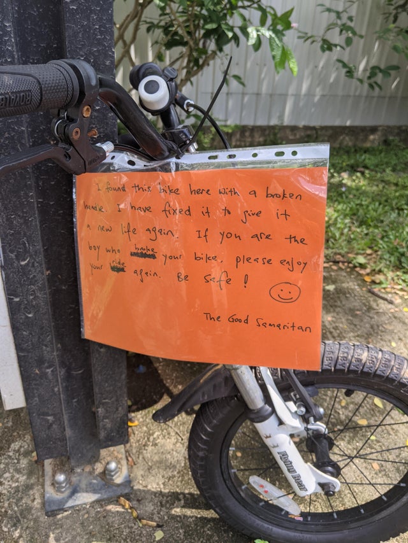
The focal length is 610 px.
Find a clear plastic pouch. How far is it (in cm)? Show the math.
Pixel: (206, 254)
Edges: (78, 254), (321, 254)
Apparent span = 321 − 78 = 243 px
Physical span ≈ 28.5 cm
Distance = focal length × physical span / apparent span = 610 × 28.5 / 243 = 71.5 cm
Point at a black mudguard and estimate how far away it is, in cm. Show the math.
Pixel: (199, 392)
Edges: (153, 419), (230, 374)
Apparent span = √((230 − 153)² + (419 − 374)²) = 89 px
Physical span ≈ 12.2 cm
Distance = focal length × physical span / apparent span = 610 × 12.2 / 89 = 83.6 cm
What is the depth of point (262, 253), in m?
0.70
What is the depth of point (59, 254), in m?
0.81
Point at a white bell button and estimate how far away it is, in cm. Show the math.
Pixel: (153, 92)
Edges: (147, 76), (160, 109)
Apparent span = √((160 − 147)² + (109 − 76)²) = 35 px
Physical span ≈ 3.9 cm
Distance = focal length × physical span / apparent span = 610 × 3.9 / 35 = 68.0 cm
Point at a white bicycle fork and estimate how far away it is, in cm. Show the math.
Pixel: (281, 437)
Edges: (247, 366), (308, 494)
Apparent span = √((308 − 247)² + (494 − 366)²) = 142 px
Physical span ≈ 19.4 cm
Distance = focal length × physical span / apparent span = 610 × 19.4 / 142 = 83.3 cm
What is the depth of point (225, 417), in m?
0.84
